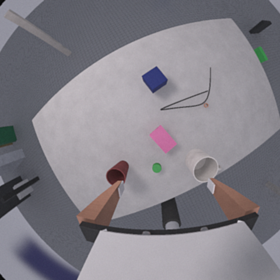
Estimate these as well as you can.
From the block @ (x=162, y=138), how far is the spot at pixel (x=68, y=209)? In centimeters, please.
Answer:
Approx. 222.7 cm.
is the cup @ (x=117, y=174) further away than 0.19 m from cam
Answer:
Yes.
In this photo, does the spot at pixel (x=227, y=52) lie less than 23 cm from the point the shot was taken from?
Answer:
No.
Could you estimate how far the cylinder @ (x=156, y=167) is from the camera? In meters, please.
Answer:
Approx. 0.452 m.
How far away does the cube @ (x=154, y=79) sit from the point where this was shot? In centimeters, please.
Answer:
Approx. 36.9 cm.
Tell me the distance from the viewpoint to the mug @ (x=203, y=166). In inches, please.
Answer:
Approx. 17.5 in.
